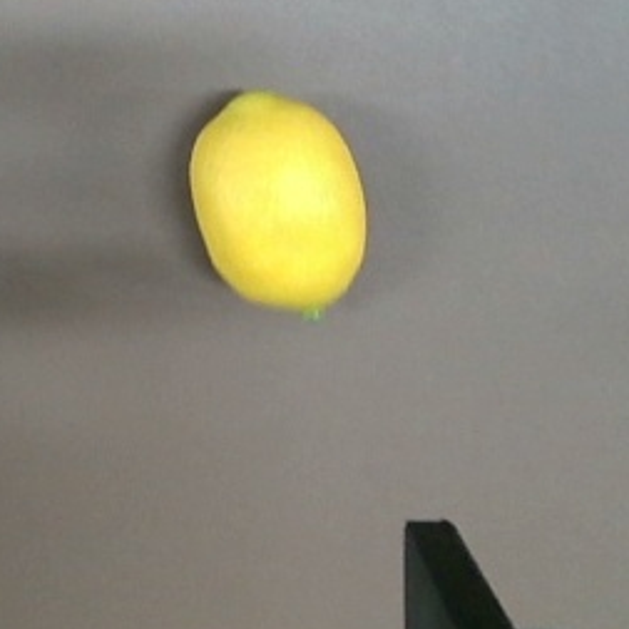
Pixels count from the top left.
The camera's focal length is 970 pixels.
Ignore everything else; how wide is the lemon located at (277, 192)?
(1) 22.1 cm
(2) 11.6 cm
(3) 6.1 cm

3

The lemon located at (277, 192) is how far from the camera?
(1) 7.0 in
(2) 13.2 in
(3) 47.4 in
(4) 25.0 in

2

